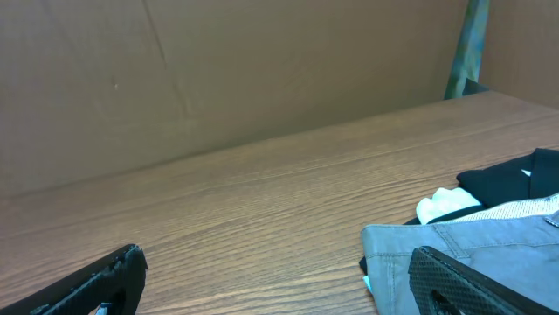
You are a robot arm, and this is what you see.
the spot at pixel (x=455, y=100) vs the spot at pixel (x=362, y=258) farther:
spot at pixel (x=455, y=100)
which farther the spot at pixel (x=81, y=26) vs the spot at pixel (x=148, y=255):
spot at pixel (x=81, y=26)
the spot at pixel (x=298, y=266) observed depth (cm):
31.7
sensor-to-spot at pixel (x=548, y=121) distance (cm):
47.8
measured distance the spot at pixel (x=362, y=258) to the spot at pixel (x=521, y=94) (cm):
54.1
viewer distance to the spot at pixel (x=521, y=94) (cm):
57.4
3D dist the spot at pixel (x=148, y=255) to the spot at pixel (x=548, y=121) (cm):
67.0
